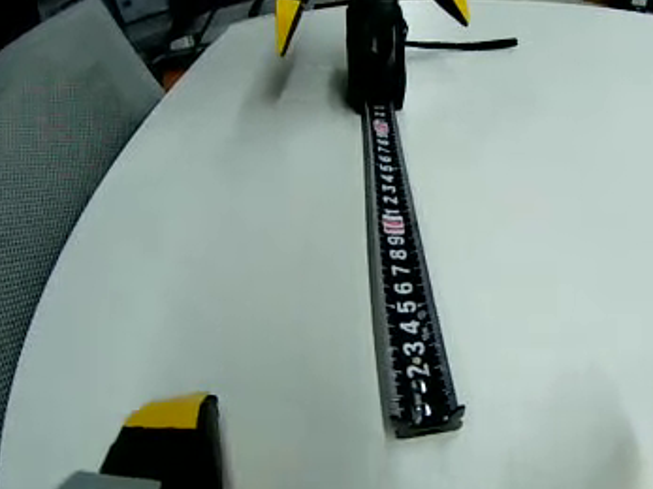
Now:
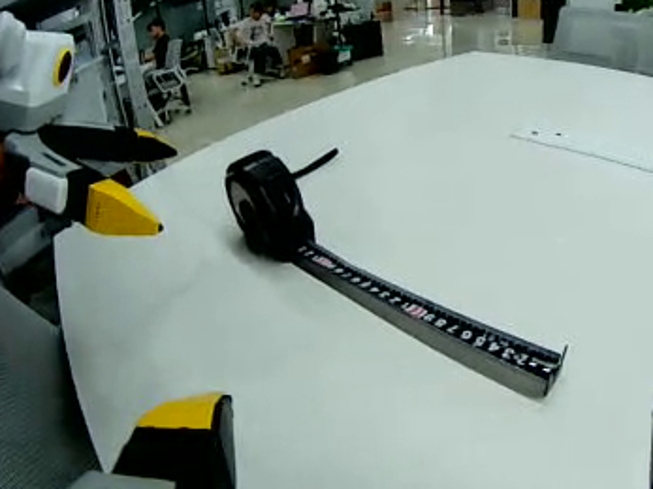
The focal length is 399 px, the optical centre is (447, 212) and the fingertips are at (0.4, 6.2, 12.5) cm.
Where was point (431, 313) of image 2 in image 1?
[404, 237]
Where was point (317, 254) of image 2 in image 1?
[384, 119]
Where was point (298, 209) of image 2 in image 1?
[394, 60]
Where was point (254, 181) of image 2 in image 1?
[371, 14]
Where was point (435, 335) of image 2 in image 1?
[378, 263]
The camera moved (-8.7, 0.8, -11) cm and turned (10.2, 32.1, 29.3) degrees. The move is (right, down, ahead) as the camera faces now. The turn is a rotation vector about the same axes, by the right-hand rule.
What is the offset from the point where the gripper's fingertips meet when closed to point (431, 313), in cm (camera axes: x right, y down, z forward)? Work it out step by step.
Match in image 1: (404, 237)
Lens distortion: small
Corrected for the turn = (404, 237) rotated by (-10.2, -32.1, -29.3) degrees = (185, 415)
Shift in x = 185 - 431 = -246 px
Pixels from centre = 185 - 447 = -262 px
Depth = (focal length * move right - pixels from centre * move ahead) / shift = (399 * (-8.7) - (-262) * (-11)) / (-246) = (-3471.3 - 2882) / (-246) = -6353.3 / (-246) = 25.8 cm
Right of the camera: about -1.0 cm
Down from the camera: about 6.7 cm
From the fingertips = (right, down, depth) - fingertips = (-1.0, 6.7, 25.8) - (0.4, 6.2, 12.5) = (-1.4, 0.5, 13.3) cm
Between the fingers? no
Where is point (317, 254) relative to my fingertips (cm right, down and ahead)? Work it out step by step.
Match in image 1: (384, 119)
Lens distortion: small
Corrected for the turn = (384, 119) rotated by (-10.2, -32.1, -29.3) degrees = (80, 297)
Shift in x = 80 - 317 = -237 px
Pixels from centre = 80 - 447 = -367 px
Depth = (focal length * move right - pixels from centre * move ahead) / shift = (399 * (-8.7) - (-367) * (-11)) / (-237) = (-3471.3 - 4037) / (-237) = -7508.3 / (-237) = 31.7 cm
Right of the camera: about -10.8 cm
Down from the camera: about 3.5 cm
From the fingertips = (right, down, depth) - fingertips = (-10.8, 3.5, 31.7) - (0.4, 6.2, 12.5) = (-11.2, -2.7, 19.2) cm
Between the fingers? no
